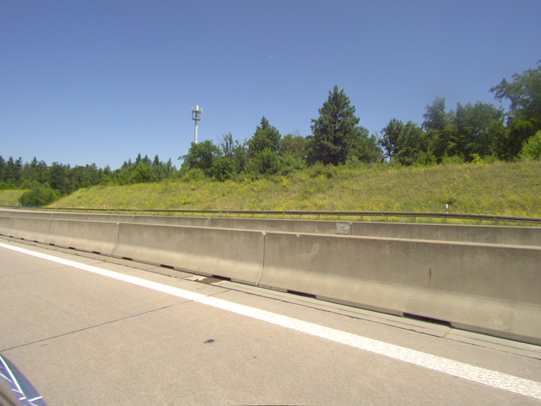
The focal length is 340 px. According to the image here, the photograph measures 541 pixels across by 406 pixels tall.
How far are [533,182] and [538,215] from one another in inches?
193

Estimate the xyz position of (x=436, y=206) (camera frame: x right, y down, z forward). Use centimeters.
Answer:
(1336, 31, 2698)

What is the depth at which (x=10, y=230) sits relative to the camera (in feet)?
58.7

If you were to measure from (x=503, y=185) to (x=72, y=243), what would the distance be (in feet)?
96.1

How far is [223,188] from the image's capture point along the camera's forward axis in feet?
169

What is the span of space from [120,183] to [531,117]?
79070 millimetres

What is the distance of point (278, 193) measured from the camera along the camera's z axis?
41.3 meters

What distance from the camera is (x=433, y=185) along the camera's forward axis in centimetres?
3033

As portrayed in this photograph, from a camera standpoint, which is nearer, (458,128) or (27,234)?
(27,234)

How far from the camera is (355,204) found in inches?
1250

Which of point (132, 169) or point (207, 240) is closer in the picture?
point (207, 240)

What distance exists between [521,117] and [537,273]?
59.9m

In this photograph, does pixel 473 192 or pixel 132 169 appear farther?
pixel 132 169

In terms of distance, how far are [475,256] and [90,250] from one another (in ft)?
35.8

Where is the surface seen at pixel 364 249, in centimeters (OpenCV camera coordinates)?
(142, 69, 506)

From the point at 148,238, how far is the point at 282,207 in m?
29.0

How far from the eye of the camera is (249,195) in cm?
4514

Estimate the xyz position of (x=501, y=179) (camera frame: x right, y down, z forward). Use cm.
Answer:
(1887, -185, 2725)

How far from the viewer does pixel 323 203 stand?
35.1 meters

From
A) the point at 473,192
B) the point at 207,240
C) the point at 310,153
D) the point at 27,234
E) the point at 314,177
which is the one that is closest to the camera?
the point at 207,240

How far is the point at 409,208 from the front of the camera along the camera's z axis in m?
28.2

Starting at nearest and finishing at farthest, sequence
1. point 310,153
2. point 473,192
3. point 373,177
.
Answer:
1. point 473,192
2. point 373,177
3. point 310,153

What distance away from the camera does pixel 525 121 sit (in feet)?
169
